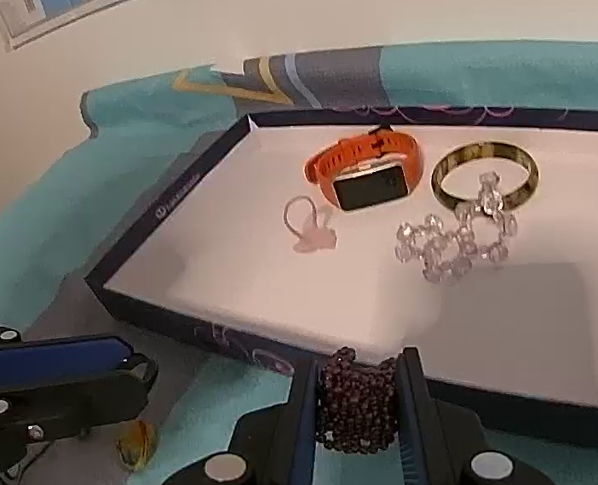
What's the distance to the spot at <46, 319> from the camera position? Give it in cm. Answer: 34.0cm
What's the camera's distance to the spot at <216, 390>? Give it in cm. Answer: 24.3cm
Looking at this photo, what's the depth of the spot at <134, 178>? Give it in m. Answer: 0.463m
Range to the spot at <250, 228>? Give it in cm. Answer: 33.1cm
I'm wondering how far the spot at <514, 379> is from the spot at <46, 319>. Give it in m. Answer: 0.306m
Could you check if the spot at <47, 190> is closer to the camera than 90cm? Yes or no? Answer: yes
